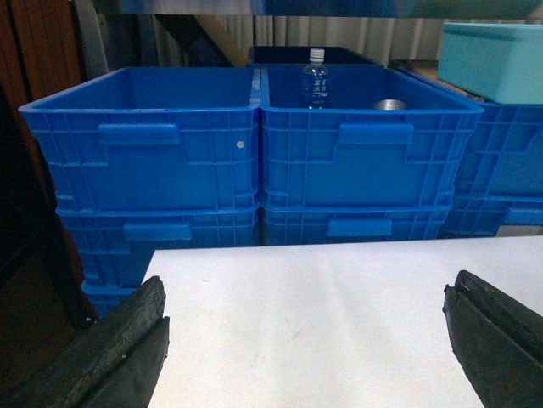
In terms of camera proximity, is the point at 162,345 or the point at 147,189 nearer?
the point at 162,345

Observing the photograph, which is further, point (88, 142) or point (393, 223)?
point (393, 223)

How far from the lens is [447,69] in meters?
0.650

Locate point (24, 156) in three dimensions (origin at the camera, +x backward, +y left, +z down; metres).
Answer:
(-0.858, 0.639, -0.140)

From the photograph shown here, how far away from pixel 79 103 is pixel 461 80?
0.648 metres

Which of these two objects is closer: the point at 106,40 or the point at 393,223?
the point at 393,223

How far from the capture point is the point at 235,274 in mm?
492

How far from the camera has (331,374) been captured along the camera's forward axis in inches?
14.02

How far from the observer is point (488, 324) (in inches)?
3.18

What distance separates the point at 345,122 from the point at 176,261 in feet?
1.036

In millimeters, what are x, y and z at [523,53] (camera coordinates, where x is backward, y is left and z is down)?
(-473, -337, -219)

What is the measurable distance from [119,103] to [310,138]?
488 mm

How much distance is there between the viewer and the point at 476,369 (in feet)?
0.290

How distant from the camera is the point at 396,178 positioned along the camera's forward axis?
1.731ft

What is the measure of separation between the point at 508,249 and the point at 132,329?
61.6 centimetres

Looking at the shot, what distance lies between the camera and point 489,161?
56.2 cm

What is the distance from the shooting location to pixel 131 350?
0.275 ft

